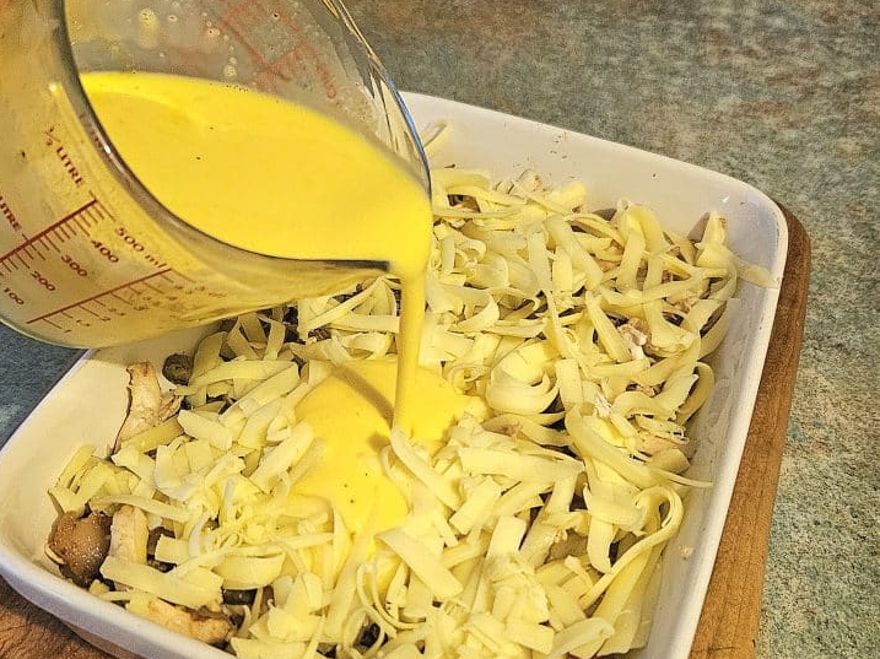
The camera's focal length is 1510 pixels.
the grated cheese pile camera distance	52.2 centimetres
